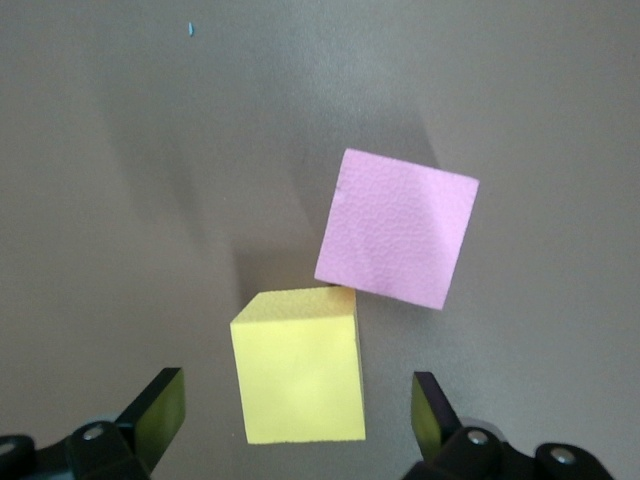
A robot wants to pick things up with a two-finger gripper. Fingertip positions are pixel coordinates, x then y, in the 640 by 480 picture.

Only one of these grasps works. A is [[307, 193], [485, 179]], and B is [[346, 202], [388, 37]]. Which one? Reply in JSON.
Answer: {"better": "A", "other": "finger_hits_object"}

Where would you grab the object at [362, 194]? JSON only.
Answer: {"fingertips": [[311, 207], [466, 244]]}

